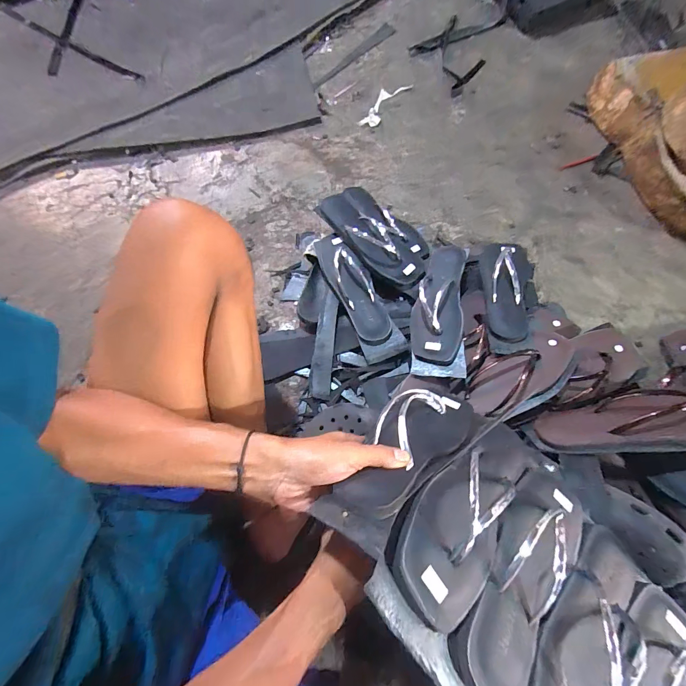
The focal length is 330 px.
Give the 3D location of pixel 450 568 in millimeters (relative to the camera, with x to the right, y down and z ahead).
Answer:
(93, 196, 287)

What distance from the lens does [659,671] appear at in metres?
0.30

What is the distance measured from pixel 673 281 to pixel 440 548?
0.70 meters

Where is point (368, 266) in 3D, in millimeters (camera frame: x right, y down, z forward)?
(47, -142, 615)

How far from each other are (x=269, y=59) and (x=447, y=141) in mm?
496

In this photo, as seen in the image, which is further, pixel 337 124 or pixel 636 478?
pixel 337 124

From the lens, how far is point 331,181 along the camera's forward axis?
752 millimetres

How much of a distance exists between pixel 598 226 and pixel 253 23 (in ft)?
3.38

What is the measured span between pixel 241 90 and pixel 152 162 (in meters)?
0.28

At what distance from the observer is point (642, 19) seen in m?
0.81

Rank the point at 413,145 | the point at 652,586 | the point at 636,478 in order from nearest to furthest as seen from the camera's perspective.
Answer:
the point at 652,586 → the point at 636,478 → the point at 413,145

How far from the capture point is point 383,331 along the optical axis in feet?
1.94

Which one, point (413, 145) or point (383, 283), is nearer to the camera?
point (383, 283)

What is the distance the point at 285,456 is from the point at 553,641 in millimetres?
286

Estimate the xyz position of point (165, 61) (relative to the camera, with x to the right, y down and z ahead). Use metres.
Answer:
(-0.489, -0.775, 0.911)

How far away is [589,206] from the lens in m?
0.69

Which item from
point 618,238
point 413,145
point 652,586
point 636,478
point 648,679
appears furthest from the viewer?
point 413,145

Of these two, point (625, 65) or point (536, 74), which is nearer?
point (625, 65)

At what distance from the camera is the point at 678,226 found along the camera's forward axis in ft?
2.12

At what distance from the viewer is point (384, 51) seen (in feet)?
2.82

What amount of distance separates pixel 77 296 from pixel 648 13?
146.2 cm

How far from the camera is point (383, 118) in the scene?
80.0 cm

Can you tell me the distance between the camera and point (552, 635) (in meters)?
0.29
